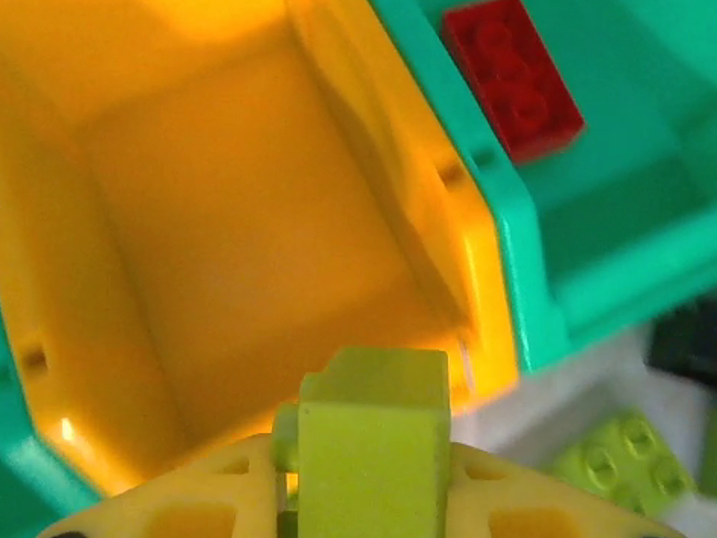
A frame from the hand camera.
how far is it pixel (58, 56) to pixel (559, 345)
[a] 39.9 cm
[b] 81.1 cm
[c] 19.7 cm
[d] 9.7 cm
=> c
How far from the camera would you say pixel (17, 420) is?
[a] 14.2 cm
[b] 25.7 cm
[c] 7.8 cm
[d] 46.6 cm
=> a
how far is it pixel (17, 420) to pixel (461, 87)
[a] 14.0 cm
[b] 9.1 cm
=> a
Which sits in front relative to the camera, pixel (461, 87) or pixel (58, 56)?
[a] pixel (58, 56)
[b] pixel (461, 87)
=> b
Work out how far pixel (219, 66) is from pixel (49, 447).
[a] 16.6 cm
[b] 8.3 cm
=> a
